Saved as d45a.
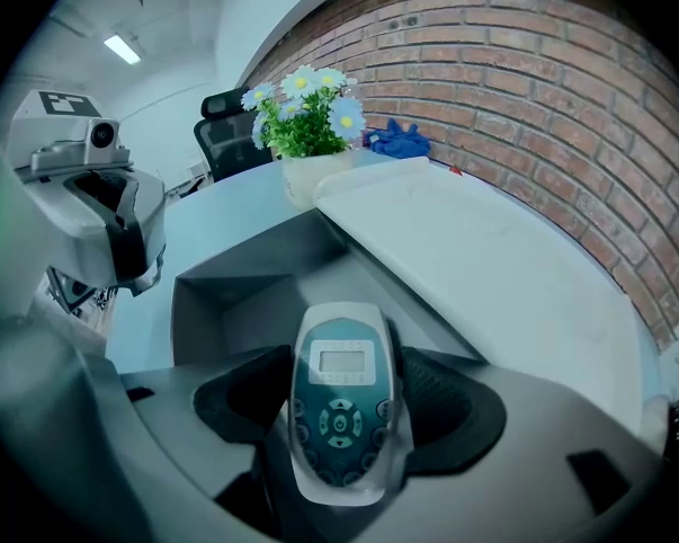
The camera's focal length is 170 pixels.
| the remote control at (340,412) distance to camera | 3 inches |
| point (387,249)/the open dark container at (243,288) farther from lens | the open dark container at (243,288) |
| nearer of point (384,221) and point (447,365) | point (447,365) |
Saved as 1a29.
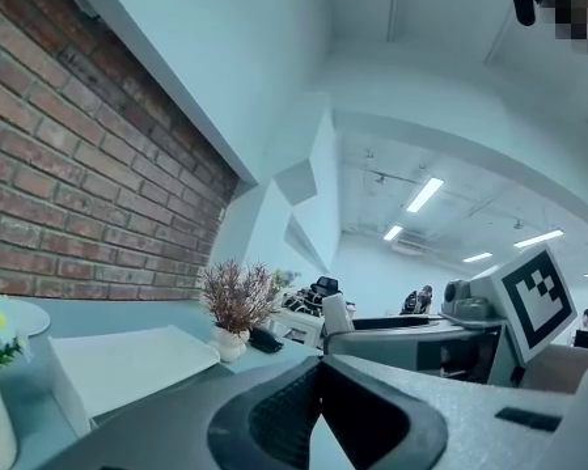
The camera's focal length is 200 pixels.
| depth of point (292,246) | 95 inches |
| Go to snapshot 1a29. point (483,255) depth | 157 inches |
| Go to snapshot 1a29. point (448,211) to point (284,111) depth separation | 83 inches |
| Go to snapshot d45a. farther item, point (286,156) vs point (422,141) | point (422,141) |
